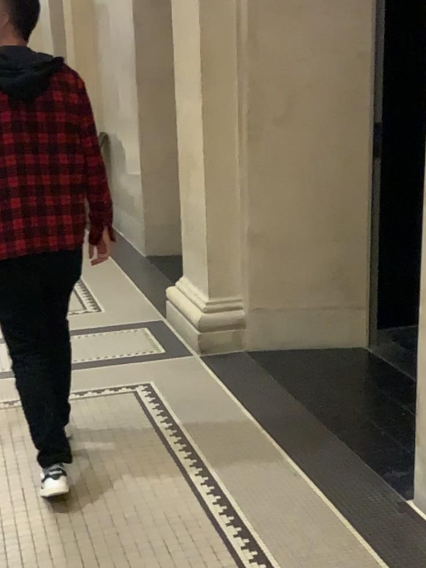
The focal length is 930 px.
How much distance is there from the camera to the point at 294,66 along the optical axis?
4484mm

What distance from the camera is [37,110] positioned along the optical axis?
3.15 metres

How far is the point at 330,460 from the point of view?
3.49 meters

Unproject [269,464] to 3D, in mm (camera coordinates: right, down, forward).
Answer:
(211, 681, 3480)

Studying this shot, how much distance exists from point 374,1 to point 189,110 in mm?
998

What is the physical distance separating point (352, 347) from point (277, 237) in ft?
2.24

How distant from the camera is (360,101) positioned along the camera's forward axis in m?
4.55

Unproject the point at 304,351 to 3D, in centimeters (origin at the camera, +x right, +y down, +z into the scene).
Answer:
(46, 34, 472)

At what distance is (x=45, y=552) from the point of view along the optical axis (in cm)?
288

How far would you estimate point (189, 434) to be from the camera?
149 inches

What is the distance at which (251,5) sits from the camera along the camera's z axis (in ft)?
14.5

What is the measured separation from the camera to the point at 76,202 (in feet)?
10.7

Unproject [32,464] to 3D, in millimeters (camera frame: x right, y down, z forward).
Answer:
(-688, 691, 3515)

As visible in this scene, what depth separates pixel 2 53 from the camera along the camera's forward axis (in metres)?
3.15

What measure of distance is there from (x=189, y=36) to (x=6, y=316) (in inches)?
76.7
